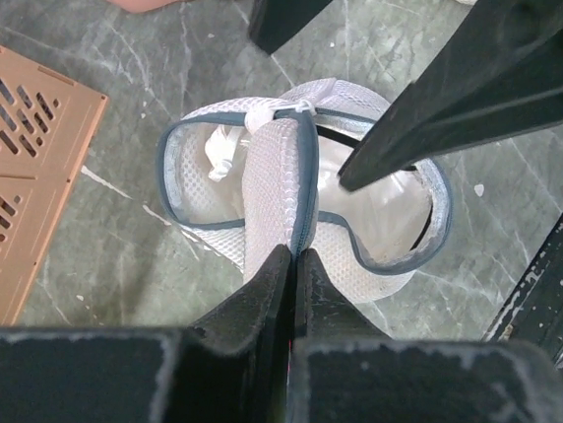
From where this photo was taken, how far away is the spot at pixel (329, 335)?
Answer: 74 millimeters.
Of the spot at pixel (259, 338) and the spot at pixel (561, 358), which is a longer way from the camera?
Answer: The spot at pixel (561, 358).
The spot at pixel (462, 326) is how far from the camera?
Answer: 363 millimeters.
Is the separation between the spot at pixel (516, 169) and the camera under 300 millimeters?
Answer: No.
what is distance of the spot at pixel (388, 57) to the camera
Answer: 364 millimeters.
